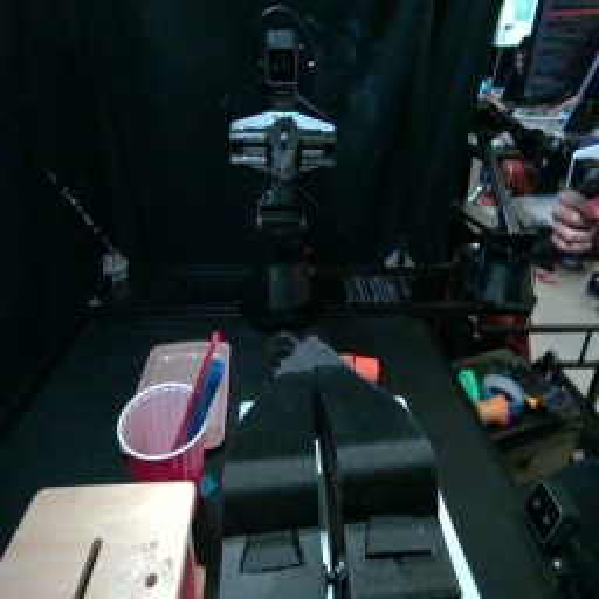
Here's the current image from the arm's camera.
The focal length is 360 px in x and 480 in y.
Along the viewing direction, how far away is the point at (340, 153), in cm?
Around 81.4 centimetres
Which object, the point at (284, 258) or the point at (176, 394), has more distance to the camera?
The point at (284, 258)
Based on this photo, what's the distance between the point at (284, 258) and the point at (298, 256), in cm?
Around 2.9 centimetres
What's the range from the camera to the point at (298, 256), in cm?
Around 70.5 centimetres
